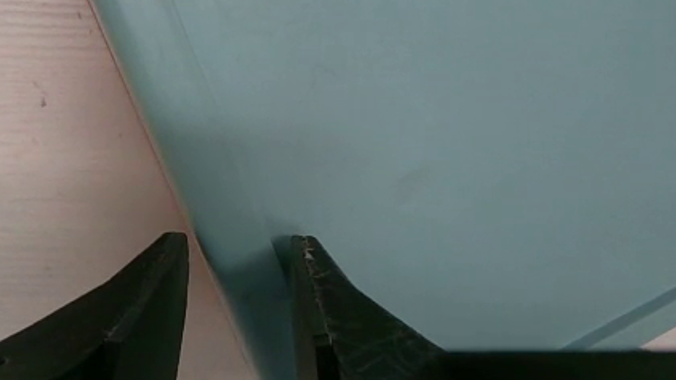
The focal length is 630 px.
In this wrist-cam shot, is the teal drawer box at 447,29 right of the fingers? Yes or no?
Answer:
Yes
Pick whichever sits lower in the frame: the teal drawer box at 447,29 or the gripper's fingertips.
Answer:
The gripper's fingertips
